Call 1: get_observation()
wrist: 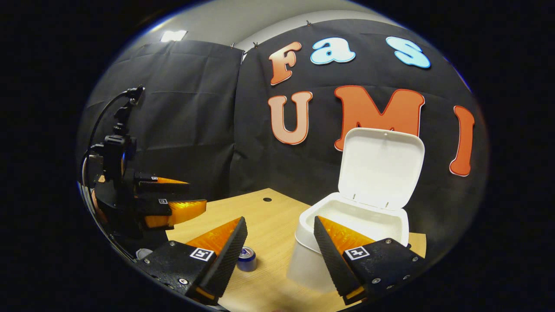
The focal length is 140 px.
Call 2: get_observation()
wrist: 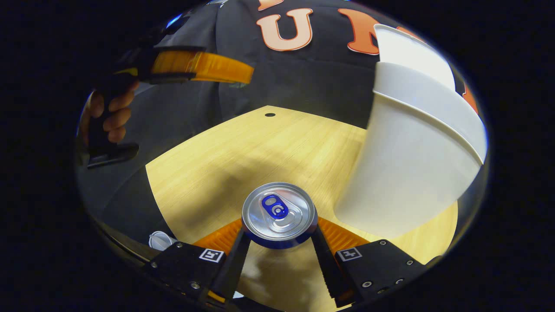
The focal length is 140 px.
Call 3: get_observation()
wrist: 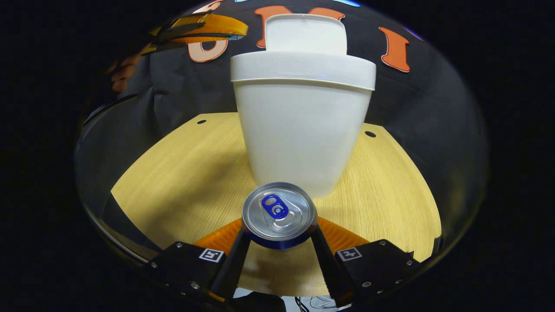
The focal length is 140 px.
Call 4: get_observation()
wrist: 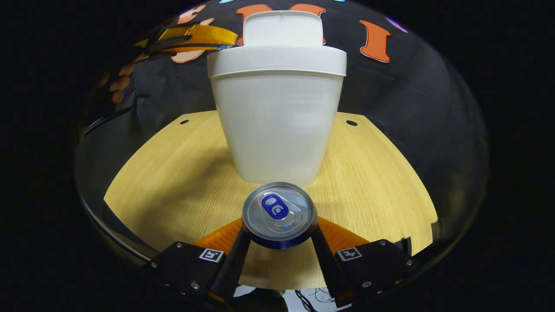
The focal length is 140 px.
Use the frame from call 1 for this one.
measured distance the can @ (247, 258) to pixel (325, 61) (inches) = 33.6
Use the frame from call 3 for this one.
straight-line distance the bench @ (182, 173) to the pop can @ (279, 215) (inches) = 12.8
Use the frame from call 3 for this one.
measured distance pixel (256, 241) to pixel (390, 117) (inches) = 27.9
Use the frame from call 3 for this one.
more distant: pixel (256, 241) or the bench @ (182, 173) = bench @ (182, 173)
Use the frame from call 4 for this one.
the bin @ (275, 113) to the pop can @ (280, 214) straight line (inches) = 5.2
